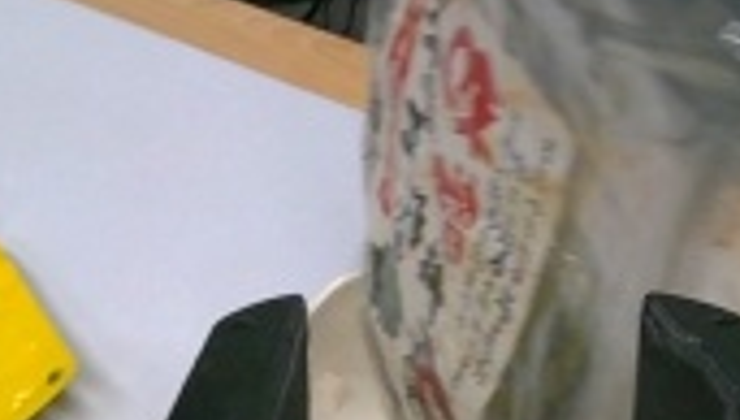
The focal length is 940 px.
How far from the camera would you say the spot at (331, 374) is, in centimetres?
approximately 35.2 cm

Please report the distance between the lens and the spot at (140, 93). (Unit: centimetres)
approximately 51.5 cm

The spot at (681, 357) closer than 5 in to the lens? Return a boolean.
true

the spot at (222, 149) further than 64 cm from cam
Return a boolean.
false

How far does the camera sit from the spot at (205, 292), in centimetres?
approximately 41.1 cm

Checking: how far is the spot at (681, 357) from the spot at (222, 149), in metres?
approximately 0.409 m

